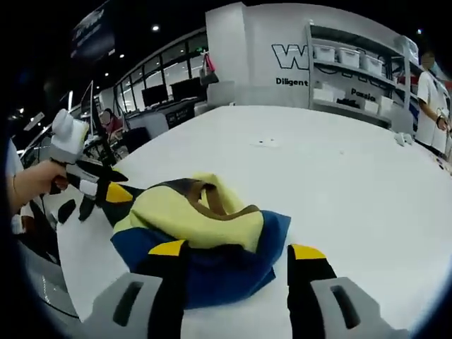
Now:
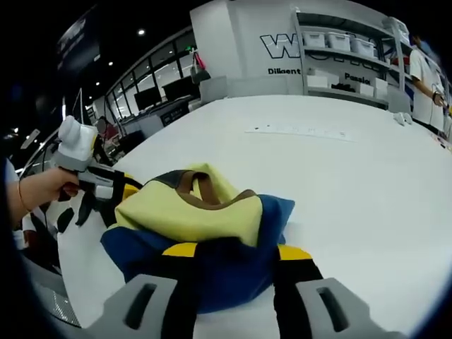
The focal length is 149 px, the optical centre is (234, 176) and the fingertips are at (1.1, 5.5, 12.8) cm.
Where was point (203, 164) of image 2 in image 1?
[210, 175]
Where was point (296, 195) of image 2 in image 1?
[293, 210]
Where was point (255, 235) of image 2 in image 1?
[256, 244]
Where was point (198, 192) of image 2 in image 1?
[206, 201]
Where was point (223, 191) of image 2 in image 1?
[229, 202]
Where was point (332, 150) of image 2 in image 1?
[331, 170]
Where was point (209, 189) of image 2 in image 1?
[216, 199]
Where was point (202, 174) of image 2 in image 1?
[210, 185]
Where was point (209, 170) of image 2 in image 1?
[216, 182]
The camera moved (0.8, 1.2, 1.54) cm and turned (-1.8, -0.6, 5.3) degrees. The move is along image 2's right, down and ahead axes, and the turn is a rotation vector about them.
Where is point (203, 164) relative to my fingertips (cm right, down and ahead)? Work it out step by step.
Match in image 1: (210, 175)
Lens distortion: small
With the camera's turn undone = (210, 175) rotated by (1.8, 0.6, -5.3) degrees = (211, 172)
Parallax in x = 211 − 203 = 8 px, too small to triangulate
Depth by eye ≈ 22.6 cm
Right of the camera = (x − centre x) × depth ÷ focal length = (203 − 234) × 22.6 ÷ 149 = -4.7 cm
Down from the camera = (y − centre y) × depth ÷ focal length = (164 − 176) × 22.6 ÷ 149 = -1.8 cm
From the fingertips = (right, down, depth) − fingertips = (-4.7, -1.8, 22.6) − (1.1, 5.5, 12.8) = (-5.8, -7.3, 9.8) cm
If I closed now, would that point be between the fingertips? no
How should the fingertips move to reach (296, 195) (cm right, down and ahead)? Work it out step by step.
Match in image 1: (293, 210)
Lens distortion: small
With the camera's turn undone = (293, 210) rotated by (1.8, 0.6, -5.3) degrees = (297, 200)
Parallax in y = 200 − 195 = 5 px, too small to triangulate
Depth by eye ≈ 18.3 cm
Right of the camera ≈ 8.1 cm
Down from the camera ≈ 2.4 cm
From the fingertips = (right, down, depth) − fingertips = (8.1, 2.4, 18.3) − (1.1, 5.5, 12.8) = (7.0, -3.1, 5.5) cm
If I closed now, would that point be between the fingertips? no
